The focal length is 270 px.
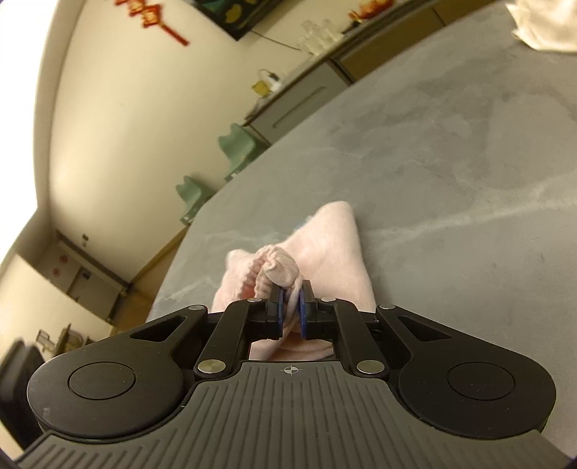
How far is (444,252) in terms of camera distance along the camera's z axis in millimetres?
136

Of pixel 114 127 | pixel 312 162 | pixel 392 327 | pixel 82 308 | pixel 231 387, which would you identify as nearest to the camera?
pixel 231 387

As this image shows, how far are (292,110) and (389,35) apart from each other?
65.8cm

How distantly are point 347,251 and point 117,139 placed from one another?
2632 millimetres

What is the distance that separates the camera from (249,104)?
1.67 metres

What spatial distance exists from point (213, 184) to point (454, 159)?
230.1 centimetres

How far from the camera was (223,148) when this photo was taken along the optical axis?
188.1 cm

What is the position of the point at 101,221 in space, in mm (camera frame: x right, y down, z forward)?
(-2638, -162, 2954)

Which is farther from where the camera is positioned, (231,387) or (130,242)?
(130,242)

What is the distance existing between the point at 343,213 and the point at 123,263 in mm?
4585

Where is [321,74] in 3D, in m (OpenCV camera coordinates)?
(0.127, -0.780, 1.156)

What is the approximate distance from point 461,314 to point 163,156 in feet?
8.03

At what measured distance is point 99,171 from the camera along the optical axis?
7.493 feet

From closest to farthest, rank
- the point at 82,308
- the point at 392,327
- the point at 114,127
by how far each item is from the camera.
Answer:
the point at 392,327
the point at 114,127
the point at 82,308

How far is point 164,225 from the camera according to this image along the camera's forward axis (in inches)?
109.47

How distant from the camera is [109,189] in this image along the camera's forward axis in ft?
8.09

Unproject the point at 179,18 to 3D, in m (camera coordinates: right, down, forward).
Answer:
(-0.760, -1.405, 1.214)

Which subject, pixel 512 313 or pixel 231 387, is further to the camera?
pixel 512 313

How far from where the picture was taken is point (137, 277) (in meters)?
3.74

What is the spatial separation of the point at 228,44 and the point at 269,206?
61.47 inches

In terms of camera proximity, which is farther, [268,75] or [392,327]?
[268,75]

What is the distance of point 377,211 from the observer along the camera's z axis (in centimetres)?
20.1

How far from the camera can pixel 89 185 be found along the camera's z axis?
2.46m
